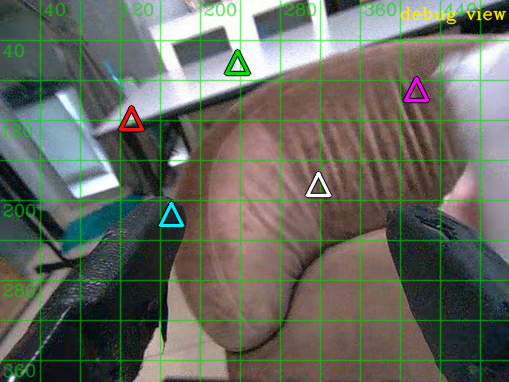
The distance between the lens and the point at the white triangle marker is 68.6 cm.
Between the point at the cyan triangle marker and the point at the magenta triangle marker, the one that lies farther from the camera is the point at the magenta triangle marker.
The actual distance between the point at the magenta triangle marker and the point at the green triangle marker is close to 60.5 cm.
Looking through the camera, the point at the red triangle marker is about 85.8 cm away.
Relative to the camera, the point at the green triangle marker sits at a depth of 107.2 cm.
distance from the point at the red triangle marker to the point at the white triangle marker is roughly 52.7 cm
